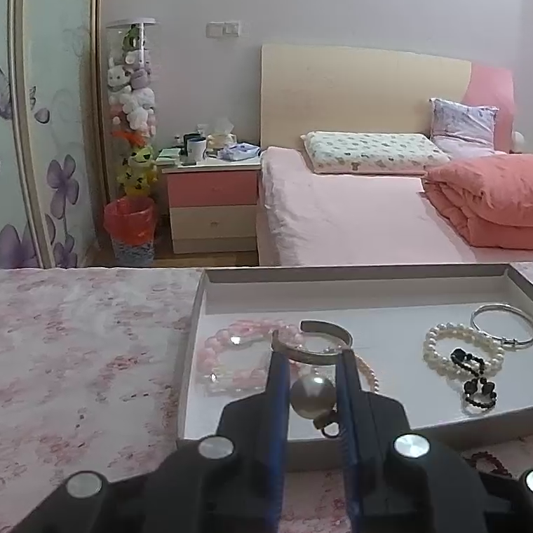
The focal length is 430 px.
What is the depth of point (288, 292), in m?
0.408
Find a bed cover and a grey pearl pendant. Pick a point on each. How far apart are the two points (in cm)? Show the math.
Bed cover: pixel (315, 218), depth ≈ 142.4 cm
Grey pearl pendant: pixel (312, 392), depth ≈ 11.3 cm
Offset in the image plane ≈ 17.3 cm
Depth offset = 142.4 - 11.3 = 131.1 cm
Distance = √(offset in the image plane² + depth offset²) = √(17.3² + 131.1²) = 132.2 cm
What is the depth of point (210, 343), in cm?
33.3
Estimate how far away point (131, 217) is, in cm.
185.1
